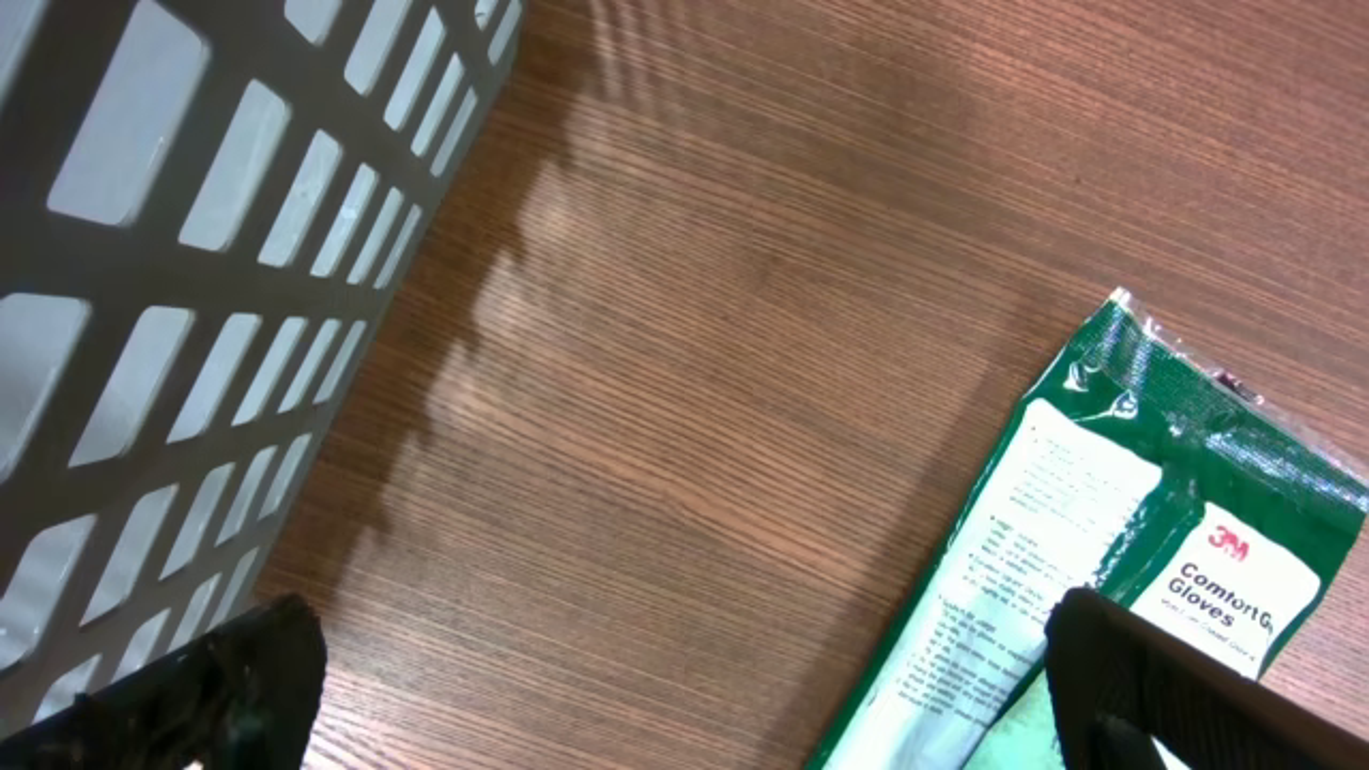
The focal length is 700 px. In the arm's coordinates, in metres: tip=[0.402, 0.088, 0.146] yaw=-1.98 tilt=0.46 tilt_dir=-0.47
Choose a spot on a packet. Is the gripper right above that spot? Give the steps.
Packet: at (1158, 495)
Spot straight below the gripper: (673, 482)
Gap right in the image ≈ 0.172 m
Gap up in the image ≈ -0.003 m
Image right, in the arm's axes = (cos(yaw), sin(yaw)) = (cos(-1.98), sin(-1.98)) = (-0.398, -0.917)
Image up, in the arm's axes = (-sin(yaw), cos(yaw)) = (0.917, -0.398)
Move = gap right × image right + gap up × image up = 0.172 × (-0.398, -0.917) + (-0.003) × (0.917, -0.398) = (-0.071, -0.157) m
New position = tip + move = (0.402, 0.088) + (-0.071, -0.157) = (0.331, -0.069) m
Distance to move = √((-0.071)² + (-0.157)²) = 0.172 m
Lined up (within 0.02 m)? 0.172 ≥ 0.02, so no
